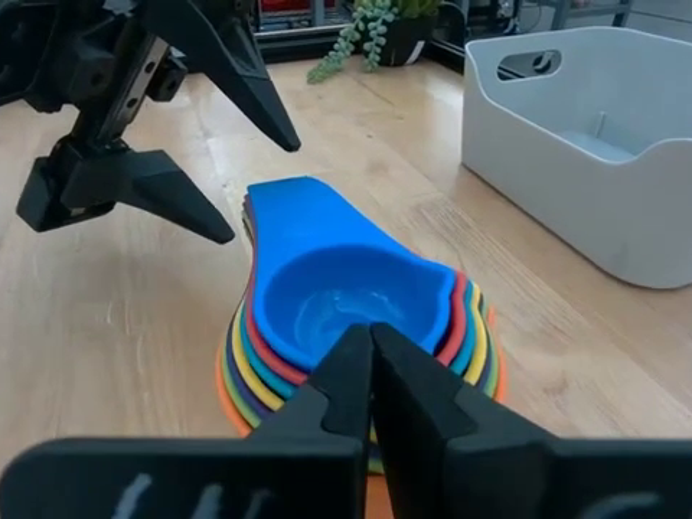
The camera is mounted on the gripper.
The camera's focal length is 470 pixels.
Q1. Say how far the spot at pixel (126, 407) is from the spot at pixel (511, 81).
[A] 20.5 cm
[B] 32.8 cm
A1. [B] 32.8 cm

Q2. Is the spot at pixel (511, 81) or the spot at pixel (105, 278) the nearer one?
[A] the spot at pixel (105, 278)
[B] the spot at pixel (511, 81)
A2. [A] the spot at pixel (105, 278)

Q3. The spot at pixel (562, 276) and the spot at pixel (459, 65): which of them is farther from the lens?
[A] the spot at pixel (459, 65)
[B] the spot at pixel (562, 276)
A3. [A] the spot at pixel (459, 65)

